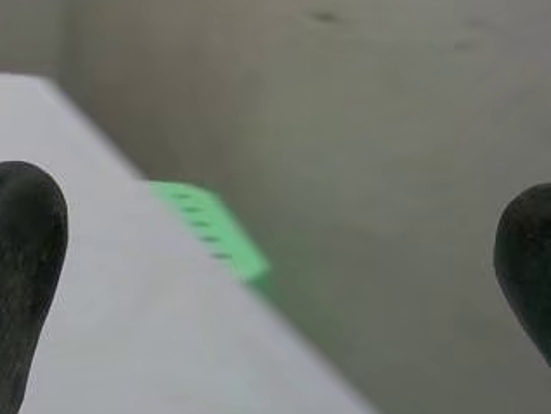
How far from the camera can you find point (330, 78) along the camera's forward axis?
2.712 ft

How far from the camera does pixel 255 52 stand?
3.094 ft

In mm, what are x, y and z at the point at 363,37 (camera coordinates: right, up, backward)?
(100, 195, -797)

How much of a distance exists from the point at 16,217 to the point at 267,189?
834mm

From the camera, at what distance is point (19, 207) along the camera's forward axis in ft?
0.28

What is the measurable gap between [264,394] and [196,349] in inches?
1.45

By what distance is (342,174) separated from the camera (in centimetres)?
81.9

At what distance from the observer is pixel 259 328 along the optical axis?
0.31 metres

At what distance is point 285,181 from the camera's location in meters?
0.89

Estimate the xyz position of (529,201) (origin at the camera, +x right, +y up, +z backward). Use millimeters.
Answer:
(35, 1, -98)

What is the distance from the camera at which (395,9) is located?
774mm

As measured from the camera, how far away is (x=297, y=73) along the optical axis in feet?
2.84

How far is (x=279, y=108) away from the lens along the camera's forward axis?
896mm

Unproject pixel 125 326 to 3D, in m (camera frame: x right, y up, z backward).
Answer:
(-0.062, -0.049, -0.294)

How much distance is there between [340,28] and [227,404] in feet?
2.07
